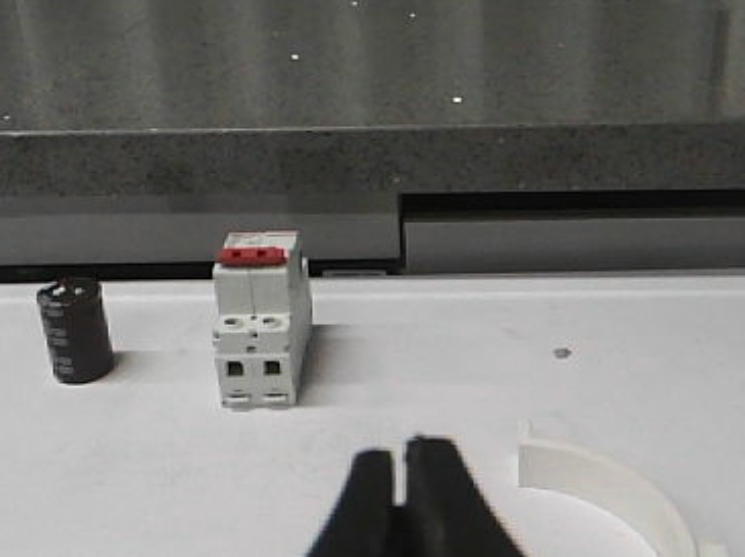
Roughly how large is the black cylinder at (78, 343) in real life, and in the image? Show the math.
True span ≈ 5.3 cm
Edge pixels: (65, 278), (86, 382)
Apparent span = √((86 − 65)² + (382 − 278)²) = 106 px
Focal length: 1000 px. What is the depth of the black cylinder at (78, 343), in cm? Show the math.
Distance from the camera = focal length × true span ÷ apparent span = 1000 × 5.3 ÷ 106 = 50.0 cm
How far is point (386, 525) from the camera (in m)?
0.09
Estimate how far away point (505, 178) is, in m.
0.56
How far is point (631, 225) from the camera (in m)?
0.59
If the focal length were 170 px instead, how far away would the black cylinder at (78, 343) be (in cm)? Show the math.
Distance from the camera = focal length × true span ÷ apparent span = 170 × 5.3 ÷ 106 = 8.5 cm
